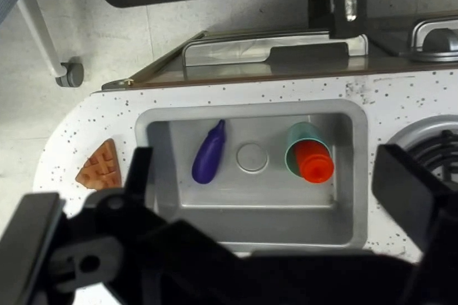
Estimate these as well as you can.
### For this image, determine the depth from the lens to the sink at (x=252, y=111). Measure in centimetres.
approx. 44.0cm

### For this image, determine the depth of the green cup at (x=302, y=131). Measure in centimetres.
approx. 47.0cm

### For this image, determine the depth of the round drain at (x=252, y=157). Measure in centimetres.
approx. 53.4cm

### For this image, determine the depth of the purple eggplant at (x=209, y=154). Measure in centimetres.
approx. 52.6cm

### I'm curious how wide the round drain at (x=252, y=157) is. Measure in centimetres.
approx. 3.9cm

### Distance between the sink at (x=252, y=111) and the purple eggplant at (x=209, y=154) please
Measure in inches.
approx. 4.4in

